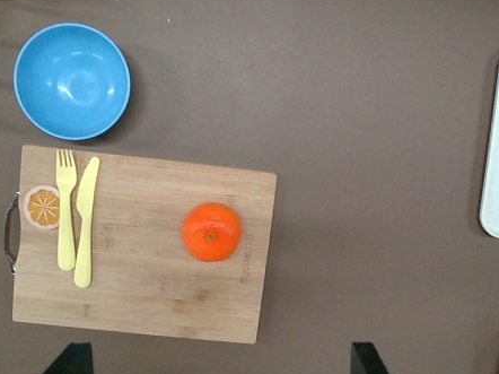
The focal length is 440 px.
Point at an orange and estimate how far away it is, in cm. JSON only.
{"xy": [213, 226], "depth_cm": 52.3}
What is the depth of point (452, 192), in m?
0.606
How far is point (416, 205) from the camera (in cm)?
60.5
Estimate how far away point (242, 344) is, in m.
0.614
